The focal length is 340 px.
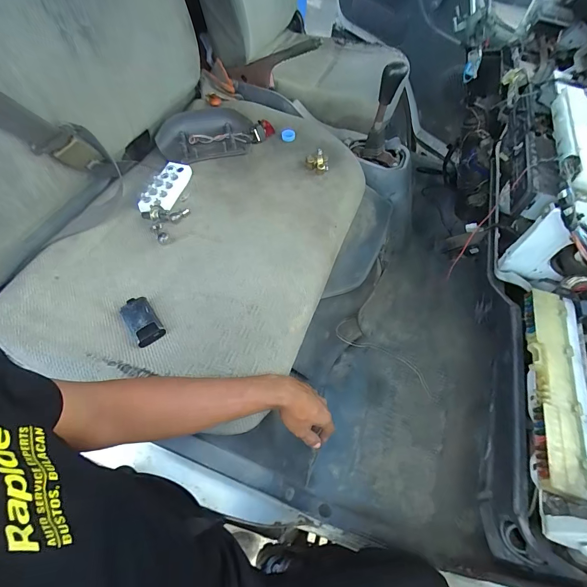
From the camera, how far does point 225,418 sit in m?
0.48

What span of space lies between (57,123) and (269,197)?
39.3 cm

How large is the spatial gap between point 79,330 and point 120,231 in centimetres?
26.1

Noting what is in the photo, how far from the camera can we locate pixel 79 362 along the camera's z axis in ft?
1.76

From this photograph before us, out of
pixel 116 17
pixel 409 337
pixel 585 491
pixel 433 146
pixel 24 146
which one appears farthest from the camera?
pixel 433 146

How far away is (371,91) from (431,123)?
0.46m

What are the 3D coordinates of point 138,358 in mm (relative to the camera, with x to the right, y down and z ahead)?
(-245, 103, 544)

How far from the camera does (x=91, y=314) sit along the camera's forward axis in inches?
23.22

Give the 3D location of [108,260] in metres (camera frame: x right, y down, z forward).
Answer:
(-0.368, -0.065, 0.684)

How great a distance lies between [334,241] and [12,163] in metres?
0.57

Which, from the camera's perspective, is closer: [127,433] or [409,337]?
[127,433]

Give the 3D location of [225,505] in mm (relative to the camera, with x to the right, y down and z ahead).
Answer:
(-133, 413, 669)

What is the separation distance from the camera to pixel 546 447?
0.43 meters

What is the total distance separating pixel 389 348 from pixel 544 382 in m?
0.51

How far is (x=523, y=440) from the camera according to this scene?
532 millimetres

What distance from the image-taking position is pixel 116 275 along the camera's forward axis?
66.0 cm

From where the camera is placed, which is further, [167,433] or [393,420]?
[393,420]

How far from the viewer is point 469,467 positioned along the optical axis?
0.77 metres

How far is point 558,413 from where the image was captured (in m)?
0.45

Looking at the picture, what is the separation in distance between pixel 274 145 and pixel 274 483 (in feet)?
2.56

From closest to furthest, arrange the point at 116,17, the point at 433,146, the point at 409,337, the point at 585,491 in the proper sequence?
the point at 585,491, the point at 116,17, the point at 409,337, the point at 433,146

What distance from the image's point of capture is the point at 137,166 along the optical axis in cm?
80.0

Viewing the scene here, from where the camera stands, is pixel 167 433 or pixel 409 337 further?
pixel 409 337
